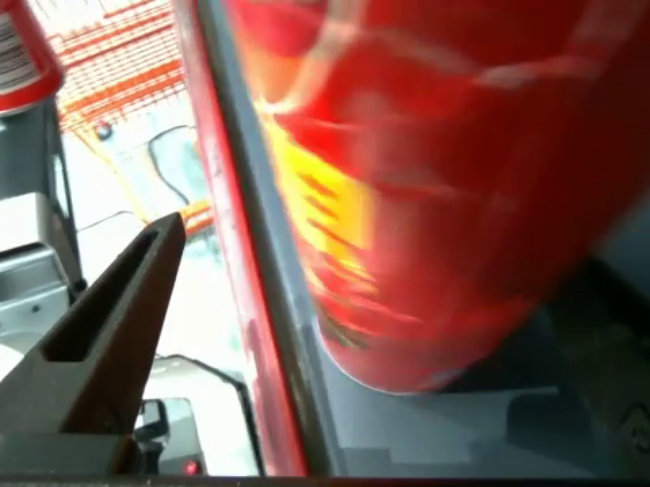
If I'm looking through this camera, how far away is point x=22, y=429?
It's about 6.3 cm away.
Looking at this photo, what's the depth of point x=283, y=349?
It's about 18.7 cm away.
How far off is point x=25, y=265 from whoever took this picture?
That's 34.0 cm.
Point x=244, y=244 is how far from the camera?
I'd estimate 20.7 cm.
